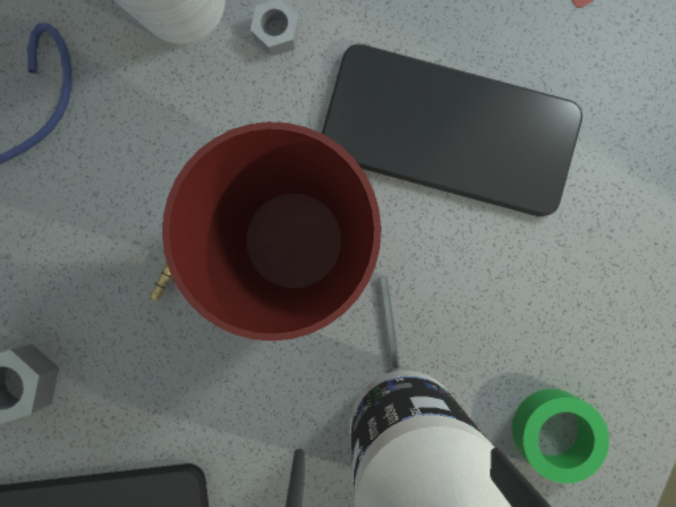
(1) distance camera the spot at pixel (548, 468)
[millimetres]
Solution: Close to 278 mm.
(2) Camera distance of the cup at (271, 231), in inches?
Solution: Approximately 11.6 in.
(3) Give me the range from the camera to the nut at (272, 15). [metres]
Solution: The depth is 0.295 m.
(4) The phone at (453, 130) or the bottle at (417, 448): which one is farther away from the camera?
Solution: The phone, I'd say.
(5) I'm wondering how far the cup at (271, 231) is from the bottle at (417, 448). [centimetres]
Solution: Straight line: 15.5 cm.
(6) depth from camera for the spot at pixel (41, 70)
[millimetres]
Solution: Maybe 302 mm.
